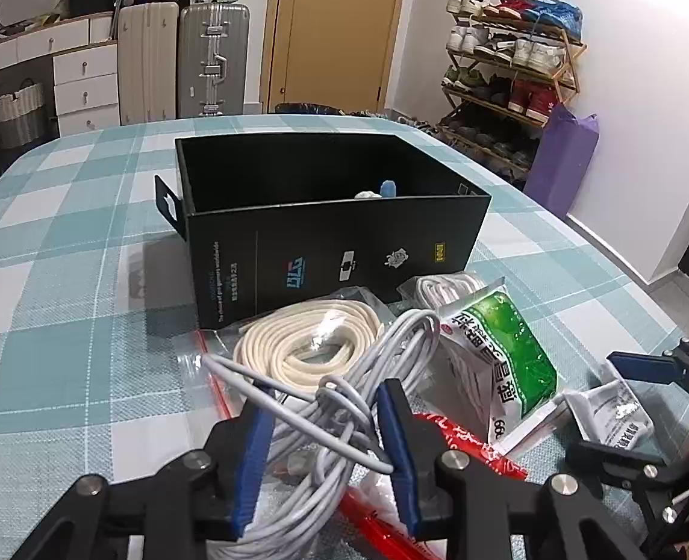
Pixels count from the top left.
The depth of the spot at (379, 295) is 22.2cm.
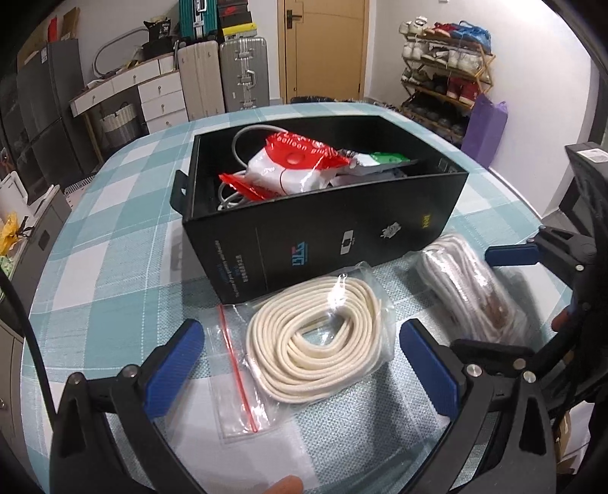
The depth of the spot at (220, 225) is 9.3cm.
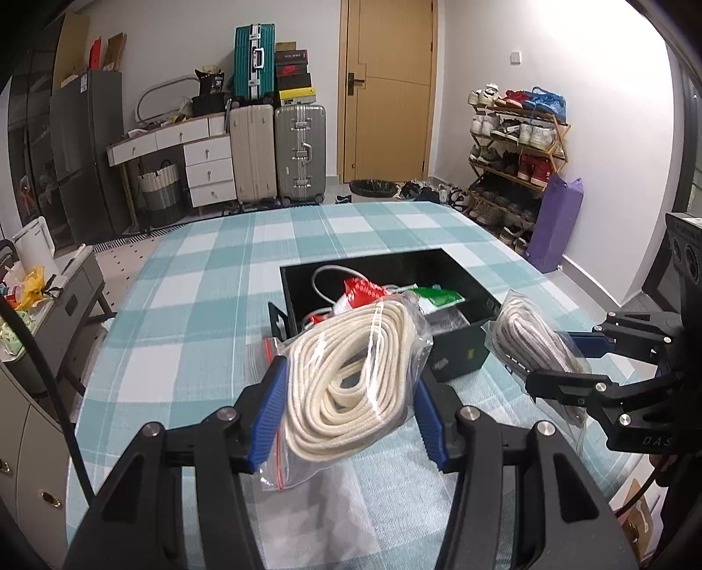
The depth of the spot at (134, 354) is 22.8cm.
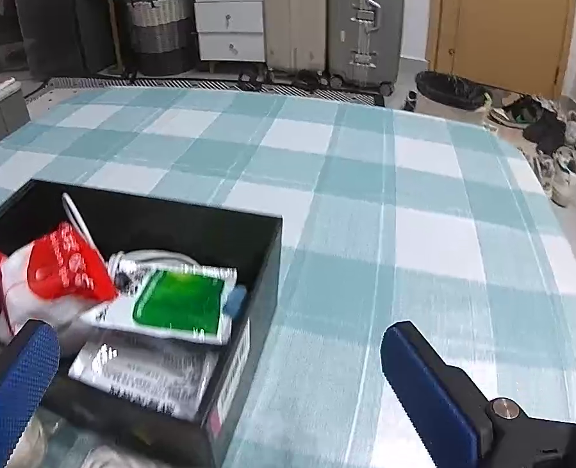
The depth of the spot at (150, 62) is 188.5cm.
